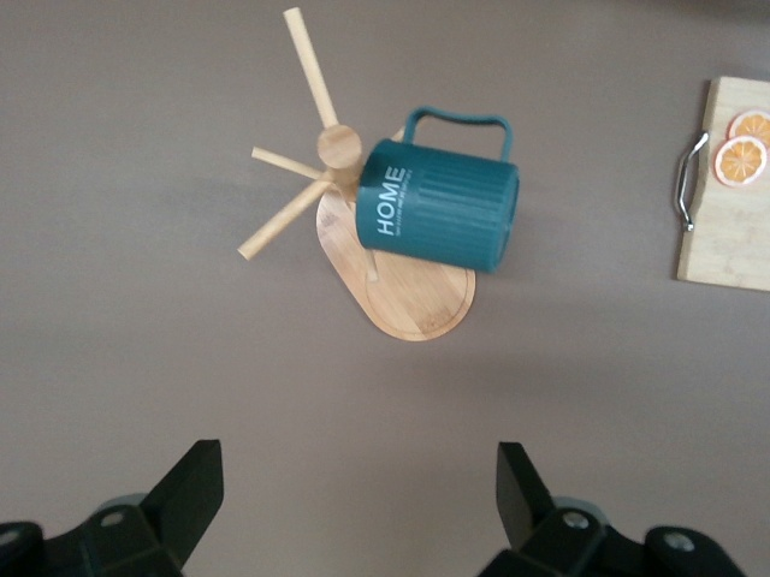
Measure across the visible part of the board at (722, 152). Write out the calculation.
Physical span ≈ 24.1 cm
Endpoints: (722, 77), (722, 285)
Span in pixels = 285 - 77 = 208 px
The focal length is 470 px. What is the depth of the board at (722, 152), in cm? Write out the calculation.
Depth = focal length * physical span / span in pixels = 470 * 24.1 / 208 = 54.5 cm
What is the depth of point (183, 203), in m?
0.540
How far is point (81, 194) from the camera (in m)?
0.534
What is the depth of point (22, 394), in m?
0.552
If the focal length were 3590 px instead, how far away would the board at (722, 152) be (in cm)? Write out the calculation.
Depth = focal length * physical span / span in pixels = 3590 * 24.1 / 208 = 416.0 cm
